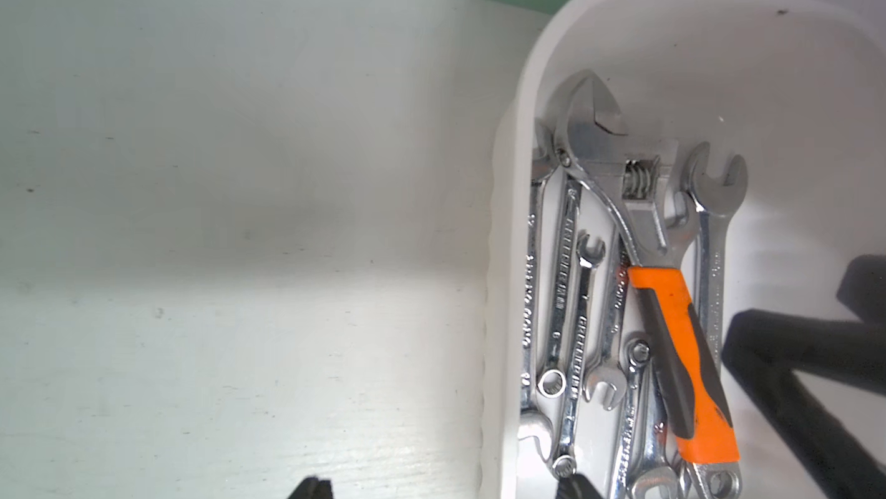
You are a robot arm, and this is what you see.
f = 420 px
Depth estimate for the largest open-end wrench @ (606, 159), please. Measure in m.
The largest open-end wrench @ (606, 159) sits about 0.204 m away.

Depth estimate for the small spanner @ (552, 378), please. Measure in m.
The small spanner @ (552, 378) sits about 0.204 m away.

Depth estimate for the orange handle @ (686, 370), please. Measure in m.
The orange handle @ (686, 370) sits about 0.199 m away.

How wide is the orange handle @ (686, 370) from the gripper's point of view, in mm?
I'd put it at 28 mm.

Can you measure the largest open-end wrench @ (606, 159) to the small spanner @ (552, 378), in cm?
Looks like 10.3 cm.

